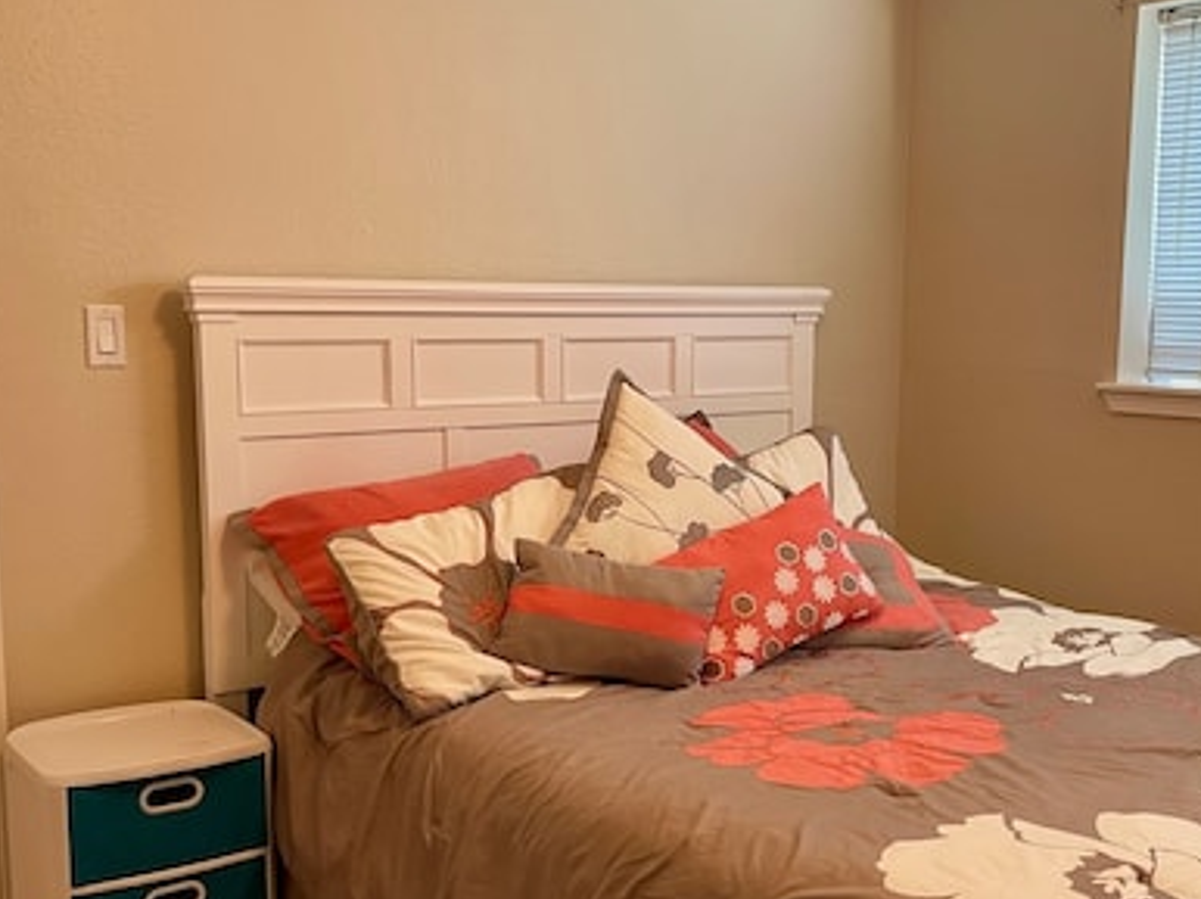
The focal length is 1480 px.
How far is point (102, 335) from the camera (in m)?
2.758
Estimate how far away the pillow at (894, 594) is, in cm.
291.8
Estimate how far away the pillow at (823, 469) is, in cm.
325.8
